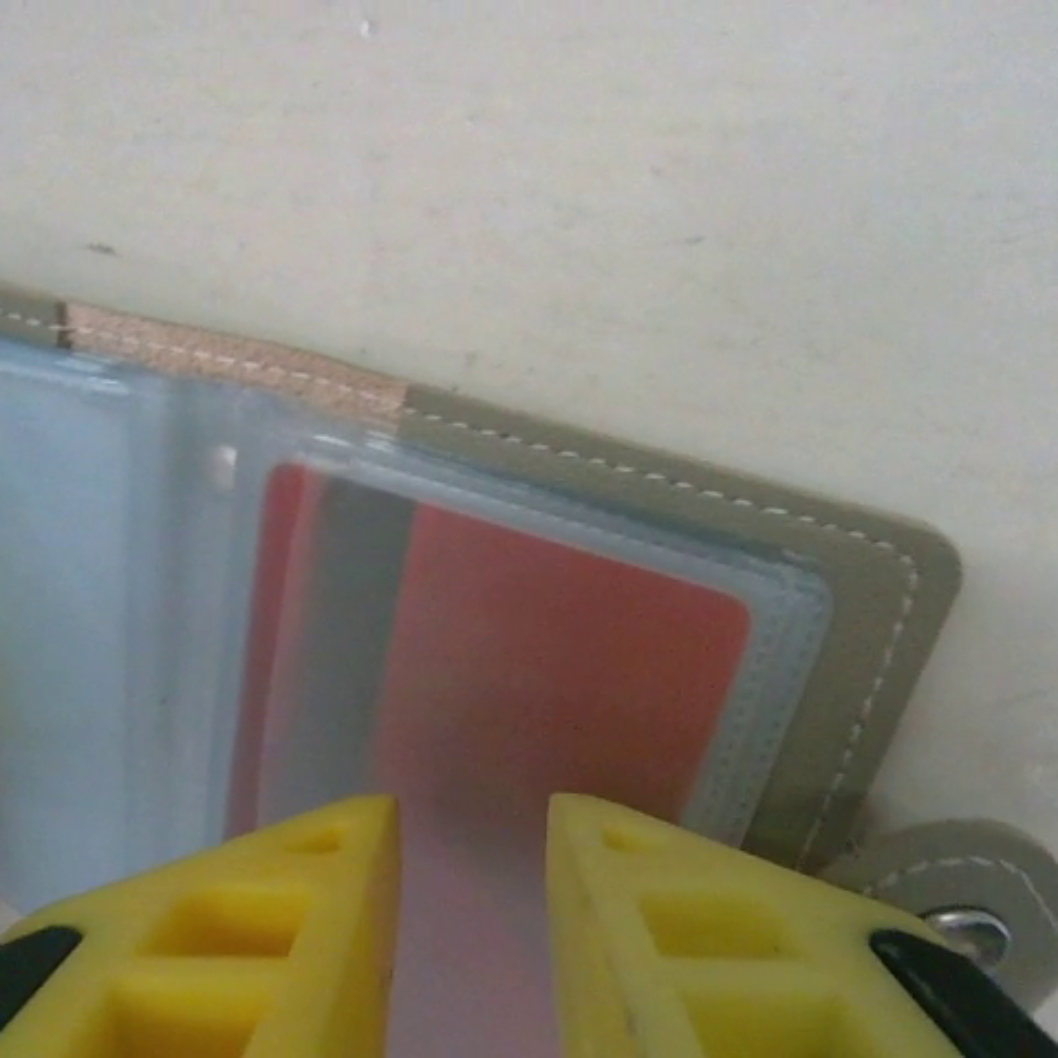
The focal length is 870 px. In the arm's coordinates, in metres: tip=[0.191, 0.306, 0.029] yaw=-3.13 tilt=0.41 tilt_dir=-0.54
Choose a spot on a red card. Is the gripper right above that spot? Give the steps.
Red card: at (578, 640)
Where the gripper would land: (505, 789)
Gap right in the picture ~ 0.008 m
Gap up in the picture ~ 0.020 m
Picture right, in the arm's axes = (cos(yaw), sin(yaw)) = (cos(-3.13), sin(-3.13)) = (-1.000, -0.012)
Picture up, in the arm's axes = (-sin(yaw), cos(yaw)) = (0.012, -1.000)
Move = gap right * picture right + gap up * picture up = 0.008 * (-1.000, -0.012) + 0.020 * (0.012, -1.000) = (-0.008, -0.020) m
Goal = tip + move = (0.191, 0.306) + (-0.008, -0.020) = (0.183, 0.286) m
Length of the move = sqrt((-0.008)**2 + (-0.020)**2) = 0.022 m
Lined up (within 0.02 m)? 0.022 >= 0.02, so no
